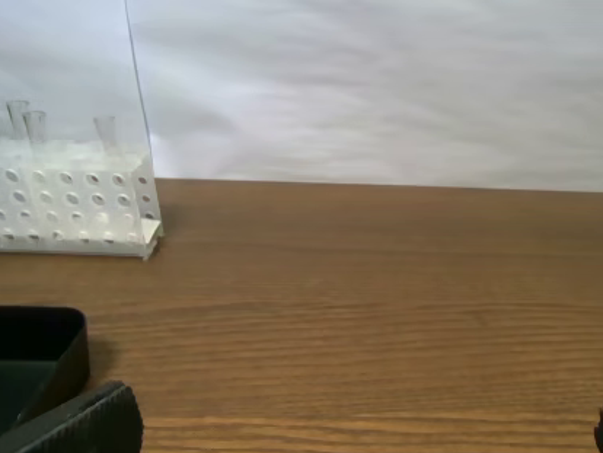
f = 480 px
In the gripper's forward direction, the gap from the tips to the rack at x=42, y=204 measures 0.323 meters.
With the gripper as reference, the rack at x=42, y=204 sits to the left.
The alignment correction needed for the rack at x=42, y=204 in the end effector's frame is 0.298 meters left and 0.079 meters down.
